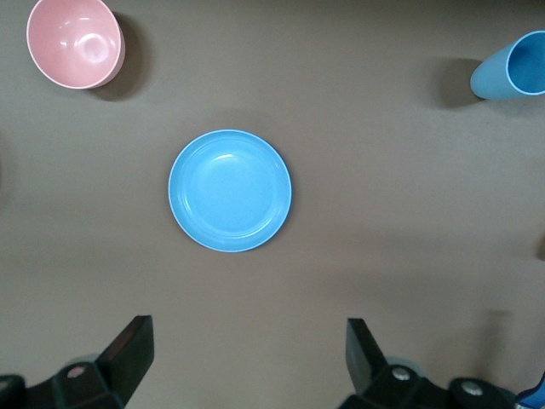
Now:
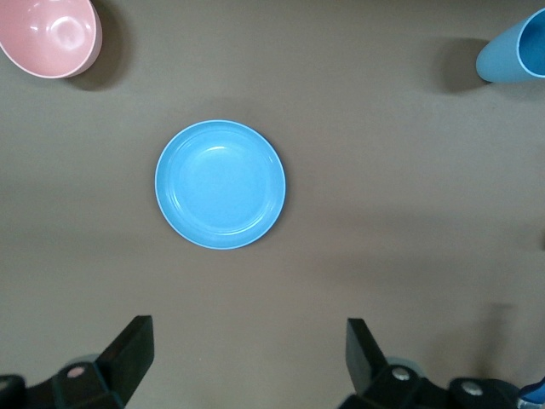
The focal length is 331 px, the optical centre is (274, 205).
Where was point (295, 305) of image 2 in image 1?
[299, 308]
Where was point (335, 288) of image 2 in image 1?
[337, 292]
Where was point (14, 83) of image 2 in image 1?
[41, 93]
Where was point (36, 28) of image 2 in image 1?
[65, 43]
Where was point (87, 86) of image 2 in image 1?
[108, 97]
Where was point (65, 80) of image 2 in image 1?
[89, 91]
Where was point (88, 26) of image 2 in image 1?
[112, 43]
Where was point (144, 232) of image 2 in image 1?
[155, 234]
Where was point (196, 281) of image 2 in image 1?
[203, 283]
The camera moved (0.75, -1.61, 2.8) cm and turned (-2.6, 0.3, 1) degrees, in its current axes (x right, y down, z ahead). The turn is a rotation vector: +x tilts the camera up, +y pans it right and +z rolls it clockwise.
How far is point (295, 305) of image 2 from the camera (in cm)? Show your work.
In image 1: (299, 308)
Lens distortion: small
Corrected for the turn = (299, 308) rotated by (2.6, -0.3, -1) degrees = (299, 291)
Disparity in y = 291 - 305 = -14 px
Pixels from centre = 291 - 205 = 86 px
Depth = (focal length · move down - pixels from centre · move ahead) / disparity = (331 · (-1.61) - 86 · 2.8) / (-14) = (-532.91 - 240.8) / (-14) = -773.71 / (-14) = 55.3 cm
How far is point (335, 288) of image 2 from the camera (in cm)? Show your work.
In image 1: (337, 292)
Lens distortion: small
Corrected for the turn = (337, 292) rotated by (2.6, -0.3, -1) degrees = (336, 275)
Disparity in y = 275 - 288 = -13 px
Pixels from centre = 275 - 205 = 70 px
Depth = (focal length · move down - pixels from centre · move ahead) / disparity = (331 · (-1.61) - 70 · 2.8) / (-13) = (-532.91 - 196) / (-13) = -728.91 / (-13) = 56.1 cm
